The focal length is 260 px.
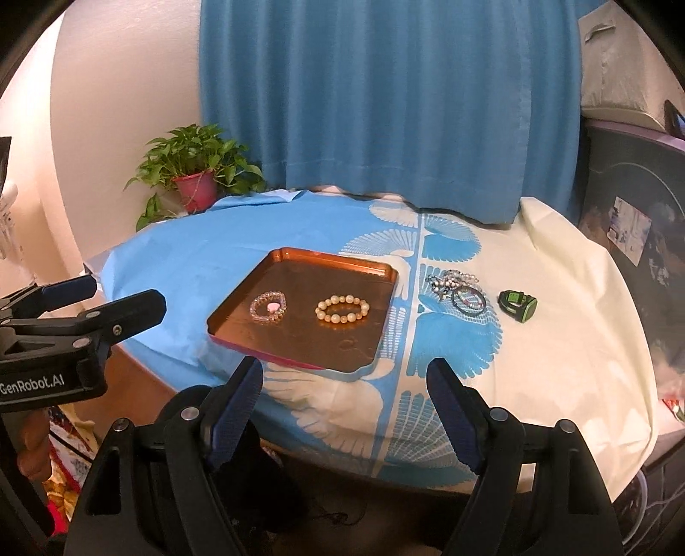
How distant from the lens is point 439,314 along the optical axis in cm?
39.4

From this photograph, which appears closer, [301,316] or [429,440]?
[429,440]

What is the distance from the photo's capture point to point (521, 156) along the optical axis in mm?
513

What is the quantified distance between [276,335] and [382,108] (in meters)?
0.68

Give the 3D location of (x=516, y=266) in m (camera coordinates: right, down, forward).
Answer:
(0.404, -0.054, 0.521)

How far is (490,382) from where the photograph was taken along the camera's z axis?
28.8cm

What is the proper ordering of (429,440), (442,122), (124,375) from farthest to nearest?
(124,375) > (442,122) > (429,440)

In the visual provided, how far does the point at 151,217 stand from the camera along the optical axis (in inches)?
26.62

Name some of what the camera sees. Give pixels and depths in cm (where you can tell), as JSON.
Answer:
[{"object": "dark bangle", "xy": [469, 301]}, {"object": "copper tray", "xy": [333, 260], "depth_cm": 50.8}, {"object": "green-black watch", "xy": [518, 306], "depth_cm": 37.3}, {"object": "clear bead bracelet", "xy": [256, 306]}, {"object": "potted plant", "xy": [197, 180], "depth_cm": 66.4}, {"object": "pearl bracelet", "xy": [340, 319]}]

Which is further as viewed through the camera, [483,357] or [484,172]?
[484,172]

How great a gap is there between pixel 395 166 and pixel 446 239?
30.6 cm

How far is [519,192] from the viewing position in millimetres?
577

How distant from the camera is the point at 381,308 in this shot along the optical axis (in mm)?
408

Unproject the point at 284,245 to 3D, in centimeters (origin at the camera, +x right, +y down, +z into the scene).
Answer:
(-13.1, -9.8, 57.1)

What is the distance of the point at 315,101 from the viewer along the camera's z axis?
26.14 inches

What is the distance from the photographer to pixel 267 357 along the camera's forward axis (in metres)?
0.32

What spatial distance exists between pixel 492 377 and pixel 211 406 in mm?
334

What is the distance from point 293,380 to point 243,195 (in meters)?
0.71
